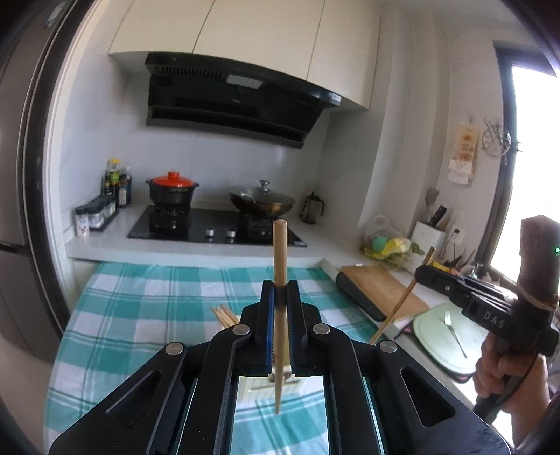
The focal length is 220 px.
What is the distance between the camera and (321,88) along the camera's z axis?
81.7 centimetres

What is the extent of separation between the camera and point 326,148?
128.4 centimetres

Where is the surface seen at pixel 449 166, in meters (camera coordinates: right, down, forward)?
(0.845, -0.323, 0.785)

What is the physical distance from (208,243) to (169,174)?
14.21 inches

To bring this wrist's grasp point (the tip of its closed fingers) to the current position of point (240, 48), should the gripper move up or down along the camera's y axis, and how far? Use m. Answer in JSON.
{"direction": "up", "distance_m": 0.764}

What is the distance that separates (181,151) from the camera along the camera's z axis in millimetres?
1042

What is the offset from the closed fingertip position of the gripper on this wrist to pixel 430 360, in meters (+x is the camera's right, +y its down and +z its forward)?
(0.393, 0.296, 0.248)

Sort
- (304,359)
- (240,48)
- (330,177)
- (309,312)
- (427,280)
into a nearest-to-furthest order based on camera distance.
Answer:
(304,359) < (309,312) < (427,280) < (240,48) < (330,177)

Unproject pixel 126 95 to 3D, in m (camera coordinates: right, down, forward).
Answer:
(-0.826, -0.742, 0.784)

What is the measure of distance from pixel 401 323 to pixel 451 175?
0.78 meters

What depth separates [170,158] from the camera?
3.383 ft

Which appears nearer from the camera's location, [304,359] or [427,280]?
[304,359]

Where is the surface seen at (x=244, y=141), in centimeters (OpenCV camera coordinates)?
(-19.2, -51.2, 115.0)

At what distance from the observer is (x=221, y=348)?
6.8 centimetres

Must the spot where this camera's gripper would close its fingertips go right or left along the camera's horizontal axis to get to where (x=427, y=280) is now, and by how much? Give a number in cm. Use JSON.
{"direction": "right", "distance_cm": 14.0}

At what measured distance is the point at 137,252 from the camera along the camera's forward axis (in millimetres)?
604

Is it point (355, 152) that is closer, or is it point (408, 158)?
point (408, 158)

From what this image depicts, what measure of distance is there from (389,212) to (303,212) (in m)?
0.54

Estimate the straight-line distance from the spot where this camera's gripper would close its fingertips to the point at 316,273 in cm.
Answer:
75.3

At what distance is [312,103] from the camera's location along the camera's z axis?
3.118 feet

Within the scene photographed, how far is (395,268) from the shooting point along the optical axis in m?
0.91

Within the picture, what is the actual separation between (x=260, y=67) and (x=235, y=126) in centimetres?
37.1

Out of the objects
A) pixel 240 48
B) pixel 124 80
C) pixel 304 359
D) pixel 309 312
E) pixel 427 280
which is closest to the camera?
pixel 304 359

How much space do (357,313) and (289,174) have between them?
0.94 m

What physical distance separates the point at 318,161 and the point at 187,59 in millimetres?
1008

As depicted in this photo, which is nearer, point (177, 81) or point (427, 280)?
point (427, 280)

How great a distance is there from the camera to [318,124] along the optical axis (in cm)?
125.8
